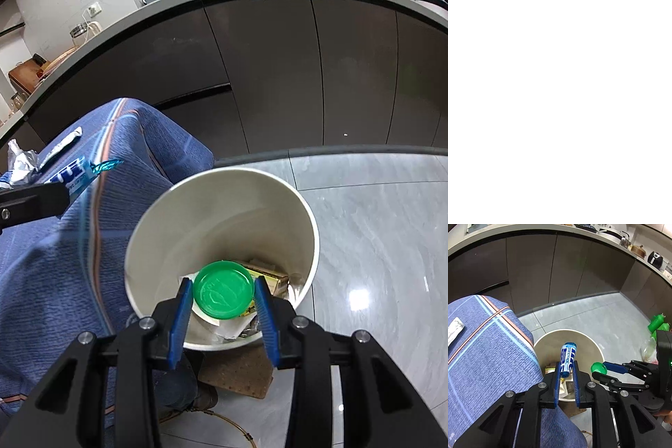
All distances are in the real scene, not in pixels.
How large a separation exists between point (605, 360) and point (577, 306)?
64.9cm

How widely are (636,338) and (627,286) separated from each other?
0.95 metres

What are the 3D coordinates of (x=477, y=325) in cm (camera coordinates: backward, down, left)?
(-16.4, -2.3, 16.6)

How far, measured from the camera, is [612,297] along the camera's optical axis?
4.657ft

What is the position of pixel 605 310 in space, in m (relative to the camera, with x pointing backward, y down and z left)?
(-1.193, -0.326, -0.553)

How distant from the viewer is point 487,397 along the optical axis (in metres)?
0.10

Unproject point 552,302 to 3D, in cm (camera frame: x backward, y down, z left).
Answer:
(-102.1, -33.9, 8.3)

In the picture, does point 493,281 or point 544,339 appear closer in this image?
point 544,339

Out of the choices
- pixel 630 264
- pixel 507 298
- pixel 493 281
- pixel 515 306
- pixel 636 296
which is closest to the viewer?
pixel 493 281

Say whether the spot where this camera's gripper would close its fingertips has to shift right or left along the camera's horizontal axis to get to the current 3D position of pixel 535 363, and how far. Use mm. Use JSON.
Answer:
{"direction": "left", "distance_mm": 43}

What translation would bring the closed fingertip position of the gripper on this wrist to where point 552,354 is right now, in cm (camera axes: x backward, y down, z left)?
(-25.7, 2.9, 3.8)

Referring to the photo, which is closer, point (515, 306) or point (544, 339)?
point (544, 339)

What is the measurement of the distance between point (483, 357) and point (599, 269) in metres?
1.23

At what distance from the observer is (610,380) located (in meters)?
0.15

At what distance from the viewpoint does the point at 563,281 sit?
87.4cm

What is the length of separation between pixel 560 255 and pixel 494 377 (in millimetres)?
845

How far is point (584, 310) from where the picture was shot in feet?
3.66

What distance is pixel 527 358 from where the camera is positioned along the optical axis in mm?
142

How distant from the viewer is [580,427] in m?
0.51

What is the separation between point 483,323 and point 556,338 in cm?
20.7

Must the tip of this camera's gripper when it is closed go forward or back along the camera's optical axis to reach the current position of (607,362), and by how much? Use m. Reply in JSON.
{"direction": "forward", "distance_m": 0.078}

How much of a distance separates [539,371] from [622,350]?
3.255 ft

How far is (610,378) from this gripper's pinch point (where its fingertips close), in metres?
0.09

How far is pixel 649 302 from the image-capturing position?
1.15 m

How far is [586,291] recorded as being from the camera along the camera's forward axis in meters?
1.16

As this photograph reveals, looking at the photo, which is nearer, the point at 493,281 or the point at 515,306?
the point at 493,281

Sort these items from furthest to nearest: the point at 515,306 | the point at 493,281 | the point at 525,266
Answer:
the point at 515,306 > the point at 525,266 > the point at 493,281
